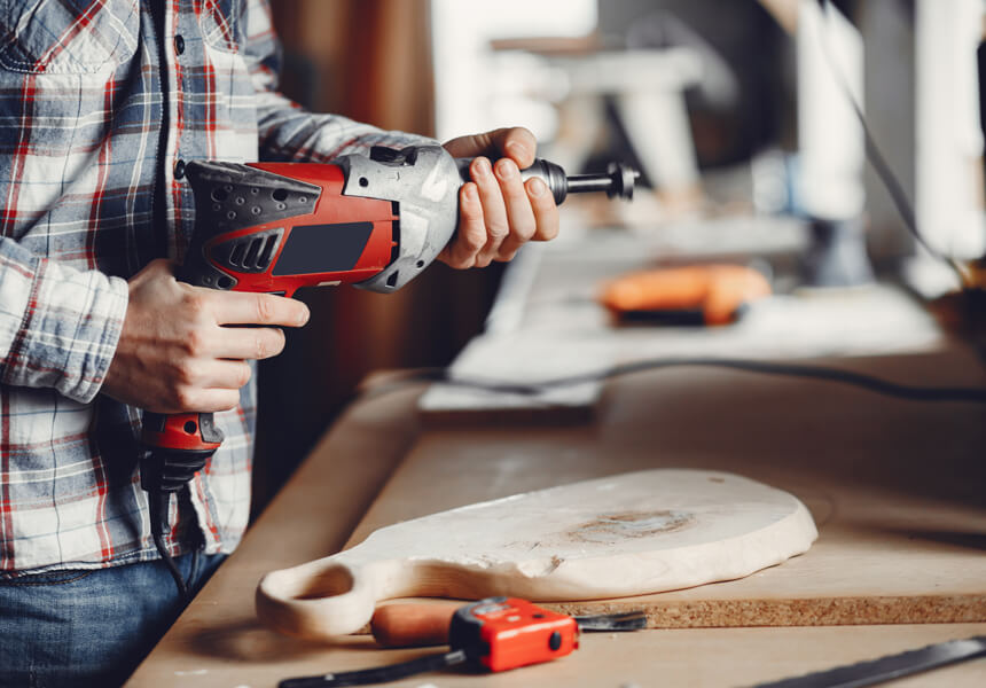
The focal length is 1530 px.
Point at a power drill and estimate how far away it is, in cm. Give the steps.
Location: (315, 249)
Endpoints: (143, 417), (615, 163)
Apparent size = sqrt((615 - 143)^2 + (417 - 163)^2) = 536 px
Actual size: about 36.4 cm
Distance = focal length * actual size / apparent size = 1530 * 36.4 / 536 = 103.9 cm
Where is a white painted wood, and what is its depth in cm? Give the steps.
Location: (550, 547)
Endpoints: (257, 593), (807, 510)
Apparent size = sqrt((807 - 257)^2 + (593 - 510)^2) = 556 px
Actual size: about 35.4 cm
Distance = focal length * actual size / apparent size = 1530 * 35.4 / 556 = 97.4 cm
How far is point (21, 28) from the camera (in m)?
1.059
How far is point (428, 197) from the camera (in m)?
1.068
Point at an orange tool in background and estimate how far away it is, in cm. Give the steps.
Location: (685, 294)
Endpoints: (600, 301), (769, 288)
Apparent size = sqrt((769 - 600)^2 + (301 - 288)^2) = 169 px
Actual size: about 21.5 cm
Distance = focal length * actual size / apparent size = 1530 * 21.5 / 169 = 194.6 cm
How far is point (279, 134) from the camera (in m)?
1.263
